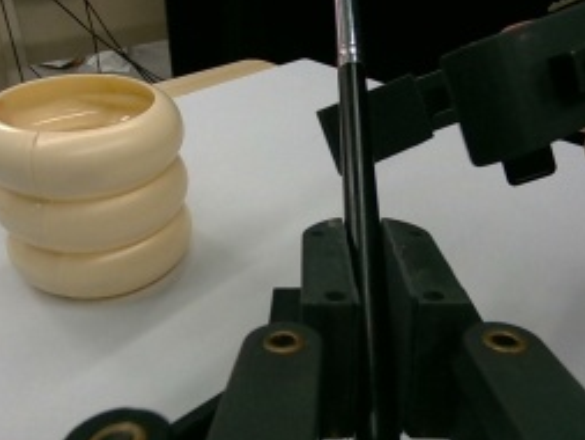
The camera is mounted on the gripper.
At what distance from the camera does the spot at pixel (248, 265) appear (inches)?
Roughly 12 inches from the viewpoint.

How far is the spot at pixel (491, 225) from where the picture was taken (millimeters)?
363 millimeters, roughly.

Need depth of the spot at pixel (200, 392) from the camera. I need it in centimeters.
Approximately 24 centimeters.

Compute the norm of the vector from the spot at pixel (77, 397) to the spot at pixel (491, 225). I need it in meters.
Roughly 0.29 meters in a straight line.

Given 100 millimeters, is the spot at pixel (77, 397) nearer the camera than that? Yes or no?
No.

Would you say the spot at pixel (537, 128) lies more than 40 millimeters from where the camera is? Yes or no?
Yes.

